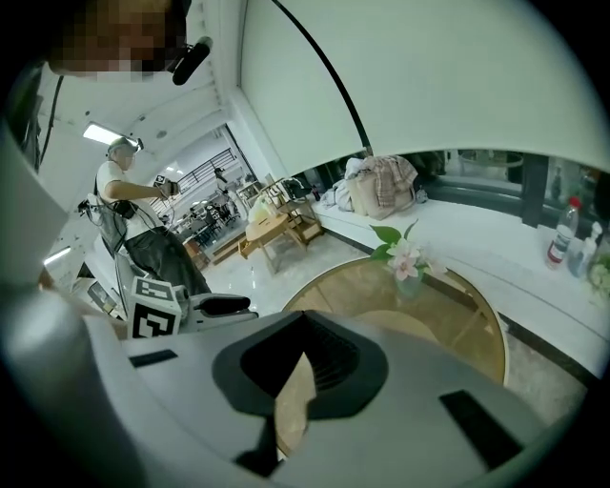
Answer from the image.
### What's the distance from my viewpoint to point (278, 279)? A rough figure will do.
Approximately 141 cm.

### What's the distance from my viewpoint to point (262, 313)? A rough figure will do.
Approximately 114 cm.

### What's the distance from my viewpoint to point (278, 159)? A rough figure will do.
Approximately 208 cm.

